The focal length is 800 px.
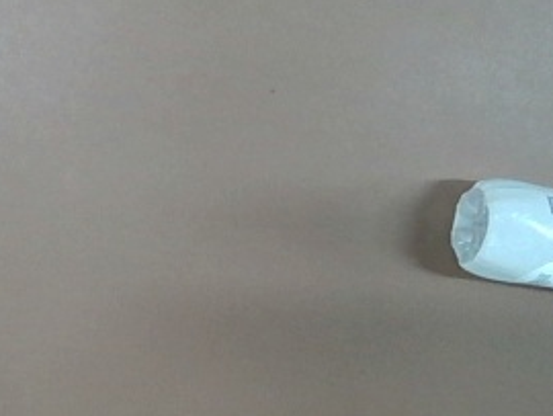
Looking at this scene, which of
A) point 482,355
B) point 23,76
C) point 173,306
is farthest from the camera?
point 482,355

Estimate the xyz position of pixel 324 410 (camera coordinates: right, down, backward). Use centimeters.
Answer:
(3.7, 16.5, -66.5)

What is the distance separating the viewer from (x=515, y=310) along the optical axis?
68.9cm

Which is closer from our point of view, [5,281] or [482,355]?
[5,281]

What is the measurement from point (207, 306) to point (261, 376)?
7.2 centimetres

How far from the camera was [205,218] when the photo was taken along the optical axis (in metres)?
0.629

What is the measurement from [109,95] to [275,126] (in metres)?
0.132

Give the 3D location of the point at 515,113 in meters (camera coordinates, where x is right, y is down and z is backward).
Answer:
(0.185, -0.075, -0.671)

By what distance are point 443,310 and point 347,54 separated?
8.69 inches

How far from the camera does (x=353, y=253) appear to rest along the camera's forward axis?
2.153 feet

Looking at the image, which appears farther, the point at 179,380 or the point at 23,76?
the point at 179,380

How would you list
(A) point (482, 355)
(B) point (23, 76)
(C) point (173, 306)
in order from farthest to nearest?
1. (A) point (482, 355)
2. (C) point (173, 306)
3. (B) point (23, 76)

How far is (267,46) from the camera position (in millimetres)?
624

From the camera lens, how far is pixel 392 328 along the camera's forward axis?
66.9 centimetres

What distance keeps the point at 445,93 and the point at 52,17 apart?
0.314 m

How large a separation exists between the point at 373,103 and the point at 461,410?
0.263 m

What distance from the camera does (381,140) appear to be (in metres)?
0.651

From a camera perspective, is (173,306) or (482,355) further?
(482,355)

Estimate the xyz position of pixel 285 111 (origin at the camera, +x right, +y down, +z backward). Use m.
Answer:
(0.005, -0.075, -0.633)

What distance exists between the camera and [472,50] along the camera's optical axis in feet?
2.159

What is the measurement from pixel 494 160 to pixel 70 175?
337mm

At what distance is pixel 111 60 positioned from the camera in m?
0.601

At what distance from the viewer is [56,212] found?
0.604 metres
